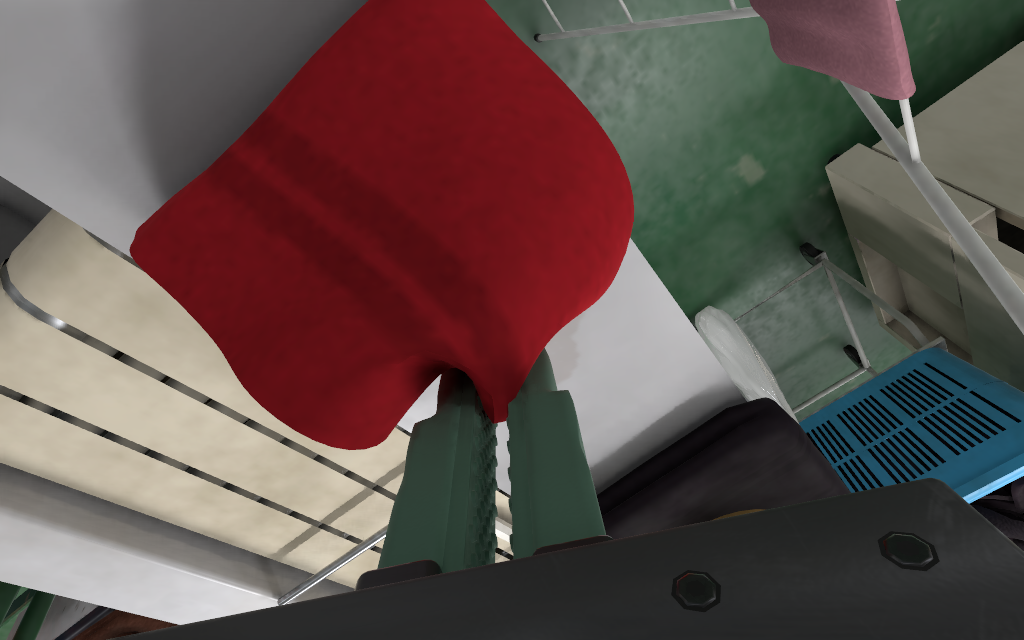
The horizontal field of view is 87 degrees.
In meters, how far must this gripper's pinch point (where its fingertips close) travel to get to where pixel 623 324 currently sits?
0.129

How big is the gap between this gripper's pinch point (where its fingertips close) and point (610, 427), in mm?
176

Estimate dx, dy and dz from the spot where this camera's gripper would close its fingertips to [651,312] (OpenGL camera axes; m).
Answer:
(0.071, 0.020, -0.113)

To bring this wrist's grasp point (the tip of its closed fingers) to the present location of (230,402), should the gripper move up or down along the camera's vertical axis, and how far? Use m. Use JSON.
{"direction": "down", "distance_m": 0.070}

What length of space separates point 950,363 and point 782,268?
0.682 m

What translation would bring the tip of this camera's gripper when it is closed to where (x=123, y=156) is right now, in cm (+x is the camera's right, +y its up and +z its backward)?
(-12.3, 7.0, -2.3)

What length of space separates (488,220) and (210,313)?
75 mm

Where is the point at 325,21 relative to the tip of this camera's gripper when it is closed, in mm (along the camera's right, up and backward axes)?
(-54, 108, -13)

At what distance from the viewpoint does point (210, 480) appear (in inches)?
26.12

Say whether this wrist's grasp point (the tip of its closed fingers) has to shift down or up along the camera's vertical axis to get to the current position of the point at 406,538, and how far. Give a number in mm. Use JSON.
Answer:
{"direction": "down", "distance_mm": 19}

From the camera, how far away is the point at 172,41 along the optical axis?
16.0 cm

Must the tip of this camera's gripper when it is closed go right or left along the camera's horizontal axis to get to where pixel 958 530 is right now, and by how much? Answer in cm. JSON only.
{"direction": "right", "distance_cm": 4.7}

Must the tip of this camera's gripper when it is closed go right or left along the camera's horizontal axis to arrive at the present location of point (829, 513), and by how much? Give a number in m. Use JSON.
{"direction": "right", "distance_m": 0.038}

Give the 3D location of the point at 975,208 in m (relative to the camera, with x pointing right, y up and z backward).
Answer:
(1.135, 0.273, -1.324)

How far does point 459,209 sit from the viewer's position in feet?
0.410

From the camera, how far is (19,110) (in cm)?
16.2

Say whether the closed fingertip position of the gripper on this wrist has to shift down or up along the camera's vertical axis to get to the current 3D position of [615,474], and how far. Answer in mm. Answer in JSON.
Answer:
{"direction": "down", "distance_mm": 81}

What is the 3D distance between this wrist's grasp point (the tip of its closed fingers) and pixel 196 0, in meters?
0.139

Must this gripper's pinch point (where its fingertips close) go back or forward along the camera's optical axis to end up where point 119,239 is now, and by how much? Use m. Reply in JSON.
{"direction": "forward", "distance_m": 0.039}

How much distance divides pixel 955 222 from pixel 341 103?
1.633 ft
